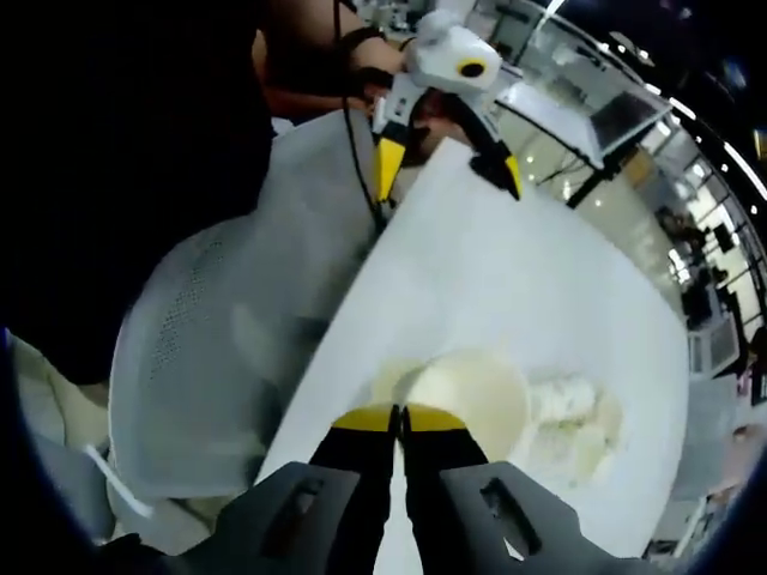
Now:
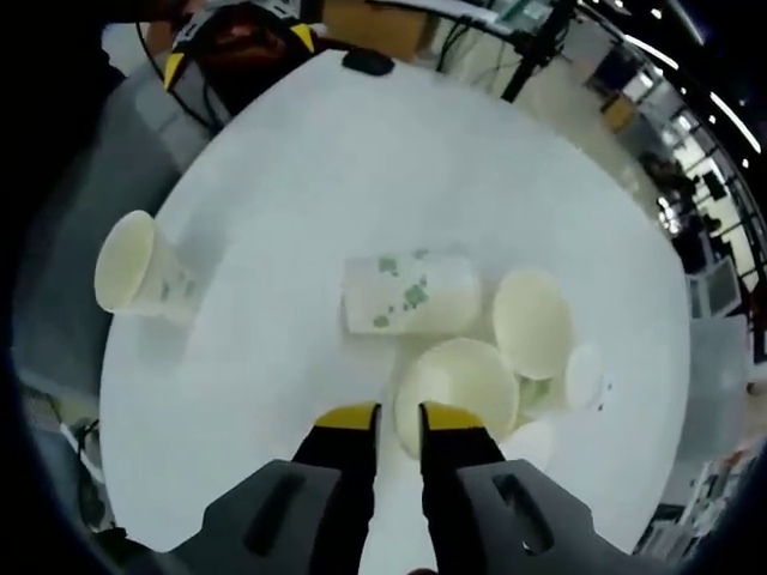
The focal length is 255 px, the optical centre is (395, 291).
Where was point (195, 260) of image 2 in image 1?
[408, 371]
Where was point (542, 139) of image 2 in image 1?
[603, 255]
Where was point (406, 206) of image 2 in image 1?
[543, 334]
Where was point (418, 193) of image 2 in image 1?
[548, 323]
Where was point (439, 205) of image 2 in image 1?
[557, 331]
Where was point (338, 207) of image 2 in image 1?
[509, 335]
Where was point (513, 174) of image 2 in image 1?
[590, 297]
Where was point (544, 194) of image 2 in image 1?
[605, 310]
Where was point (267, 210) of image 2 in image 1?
[465, 333]
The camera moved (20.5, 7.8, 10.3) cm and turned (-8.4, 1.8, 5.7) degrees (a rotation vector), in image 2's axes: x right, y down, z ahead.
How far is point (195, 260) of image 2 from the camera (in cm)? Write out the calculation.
Match in image 1: (408, 371)
Lens distortion: too large to triangulate
Depth by eye ≈ 18.9 cm
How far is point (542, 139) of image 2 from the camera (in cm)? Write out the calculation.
Match in image 1: (603, 255)
Lens distortion: too large to triangulate
Depth by eye ≈ 35.3 cm
